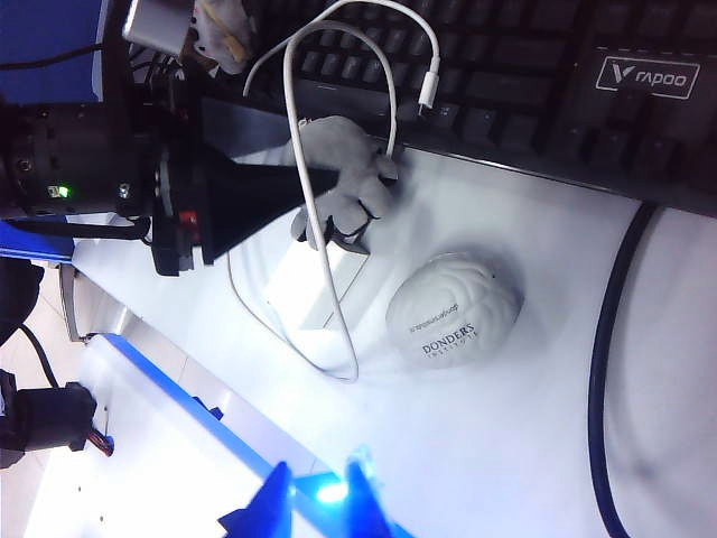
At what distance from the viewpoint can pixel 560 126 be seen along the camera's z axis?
25.3 cm

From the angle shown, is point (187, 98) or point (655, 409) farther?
point (187, 98)

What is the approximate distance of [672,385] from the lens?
24.0cm

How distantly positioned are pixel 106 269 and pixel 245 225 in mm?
366

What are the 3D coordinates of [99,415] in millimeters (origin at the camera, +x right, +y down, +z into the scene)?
(-281, 156, 541)

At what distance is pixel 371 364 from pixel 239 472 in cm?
16.1

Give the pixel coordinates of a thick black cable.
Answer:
(598, 371)

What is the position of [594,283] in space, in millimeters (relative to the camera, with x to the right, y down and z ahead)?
(119, 8, 265)

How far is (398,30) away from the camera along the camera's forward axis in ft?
1.020

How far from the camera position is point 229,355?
1.404 feet

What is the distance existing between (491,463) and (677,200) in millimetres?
167

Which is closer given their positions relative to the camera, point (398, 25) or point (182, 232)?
point (182, 232)

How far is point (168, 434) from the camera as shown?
1.542 feet

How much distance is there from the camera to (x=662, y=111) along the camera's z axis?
0.763 ft

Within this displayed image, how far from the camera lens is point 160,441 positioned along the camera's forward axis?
475mm

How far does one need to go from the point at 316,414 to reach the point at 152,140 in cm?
21.6

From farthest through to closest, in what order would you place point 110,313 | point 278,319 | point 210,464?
point 110,313 → point 210,464 → point 278,319

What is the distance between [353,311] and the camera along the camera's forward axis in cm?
35.6
